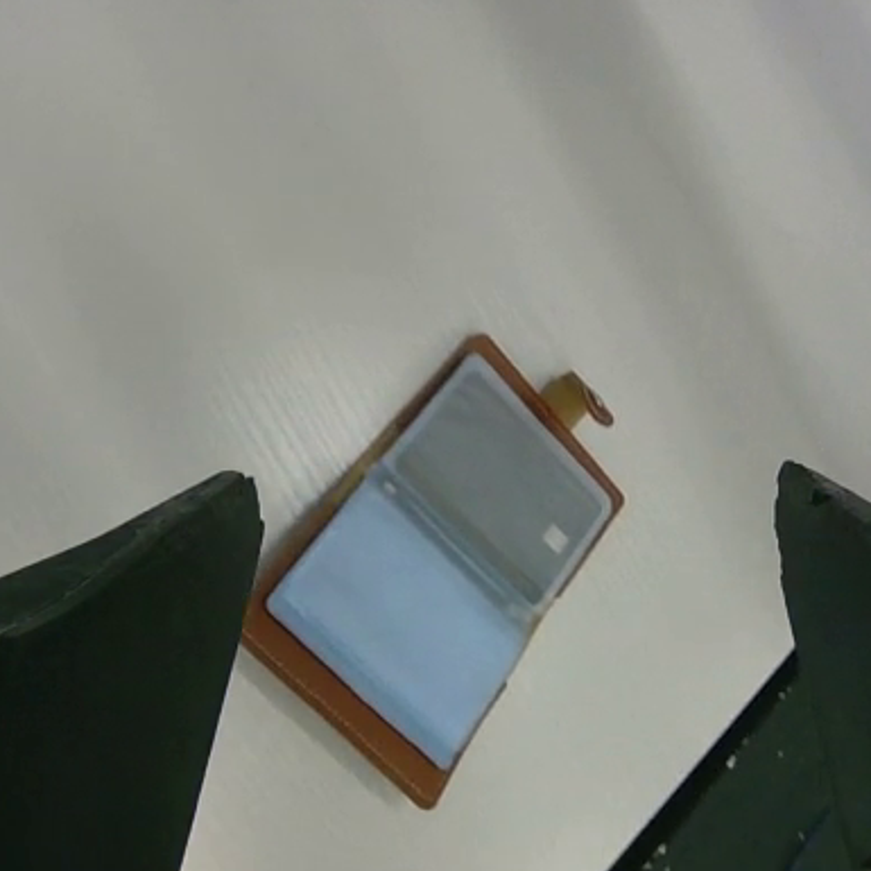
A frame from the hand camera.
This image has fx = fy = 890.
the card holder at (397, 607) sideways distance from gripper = 4.2 cm to the left
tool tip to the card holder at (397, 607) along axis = 6.4 cm
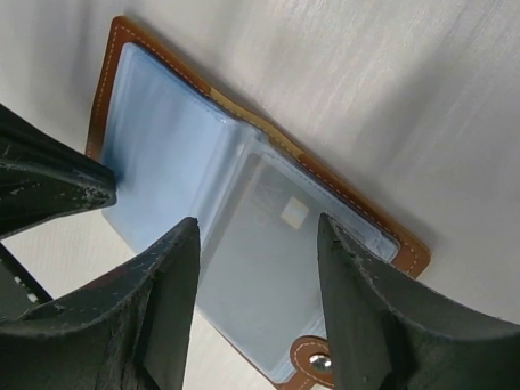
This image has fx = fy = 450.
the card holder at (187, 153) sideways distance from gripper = 3.0 cm to the left
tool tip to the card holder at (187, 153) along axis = 4.3 cm
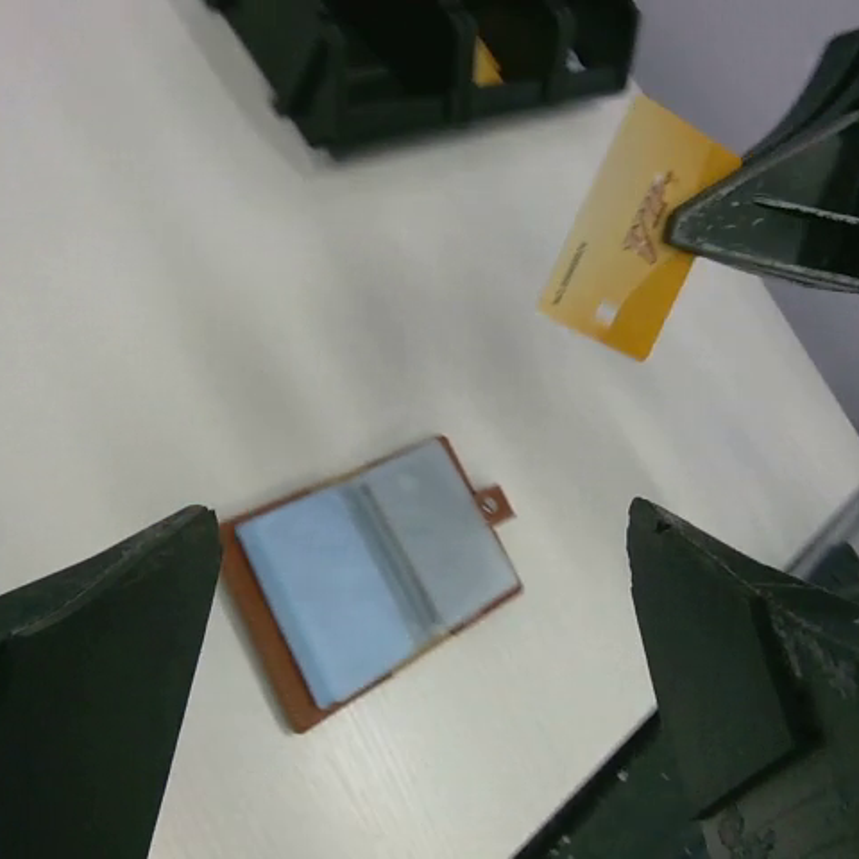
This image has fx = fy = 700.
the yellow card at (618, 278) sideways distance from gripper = 7.4 cm to the right
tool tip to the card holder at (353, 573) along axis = 9.0 cm
